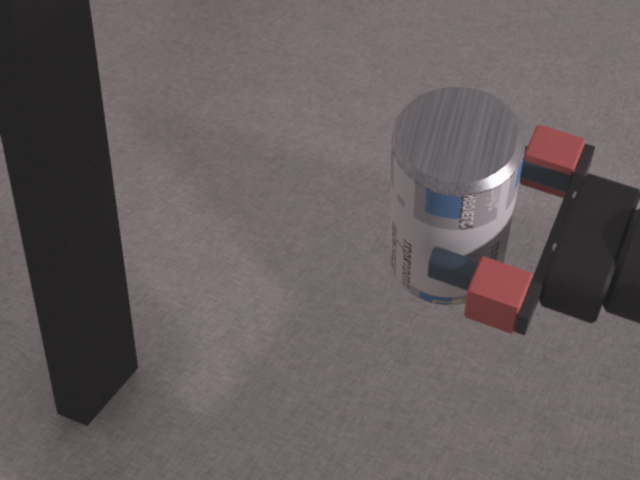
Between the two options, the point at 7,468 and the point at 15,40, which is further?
the point at 7,468

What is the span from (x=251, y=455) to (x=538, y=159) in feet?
3.548

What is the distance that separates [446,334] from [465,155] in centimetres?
127.2

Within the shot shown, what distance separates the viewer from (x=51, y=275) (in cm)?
147.3

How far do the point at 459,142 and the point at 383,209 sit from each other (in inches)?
59.04

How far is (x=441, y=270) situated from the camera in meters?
0.586

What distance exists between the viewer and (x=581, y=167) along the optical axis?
61.0 centimetres

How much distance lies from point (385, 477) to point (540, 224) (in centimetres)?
64.6

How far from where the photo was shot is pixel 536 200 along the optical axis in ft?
6.828

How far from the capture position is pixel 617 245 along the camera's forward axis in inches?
22.42

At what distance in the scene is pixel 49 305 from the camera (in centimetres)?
151.3

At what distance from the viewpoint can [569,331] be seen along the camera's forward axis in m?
1.812

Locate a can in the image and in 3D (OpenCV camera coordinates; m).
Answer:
[452,184], at (0.064, -0.027, 0.547)

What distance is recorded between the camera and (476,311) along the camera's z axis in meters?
0.582

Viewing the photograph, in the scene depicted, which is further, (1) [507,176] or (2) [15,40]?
(2) [15,40]

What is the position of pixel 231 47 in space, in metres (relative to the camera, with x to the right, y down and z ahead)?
(-0.195, -0.425, 2.511)

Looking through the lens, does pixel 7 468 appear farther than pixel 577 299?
Yes

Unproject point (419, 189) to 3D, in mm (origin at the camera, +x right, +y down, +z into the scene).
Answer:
(49, -25, 556)
